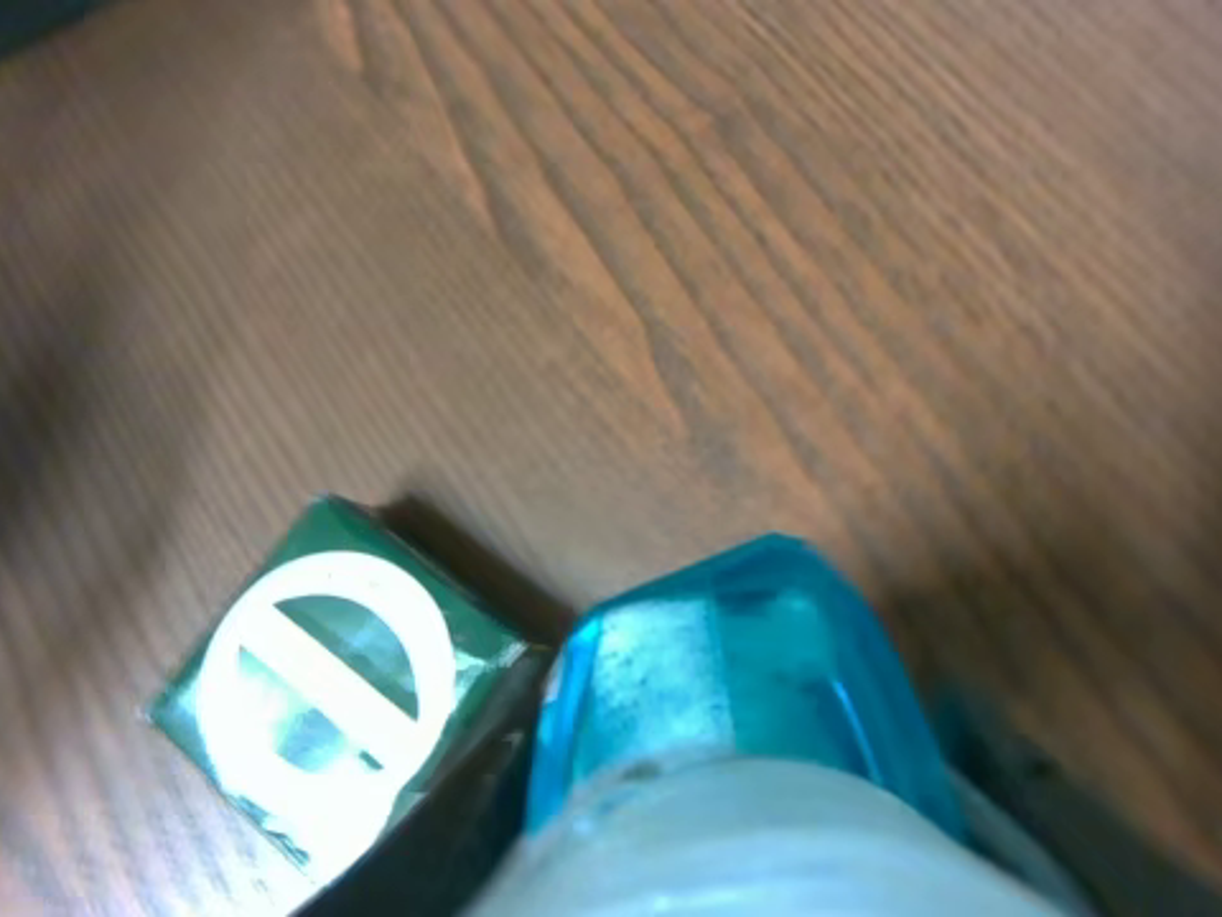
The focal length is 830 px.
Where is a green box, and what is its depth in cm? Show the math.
Location: (319, 709)
Endpoints: (233, 802), (441, 570)
Span in the image = √((441 − 233)² + (802 − 570)²) = 312 px
Physical span ≈ 6.4 cm
Distance from the camera = focal length × physical span / span in the image = 830 × 6.4 / 312 = 17.0 cm
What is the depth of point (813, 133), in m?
0.23
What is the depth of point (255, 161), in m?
0.25
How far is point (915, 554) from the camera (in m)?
0.20
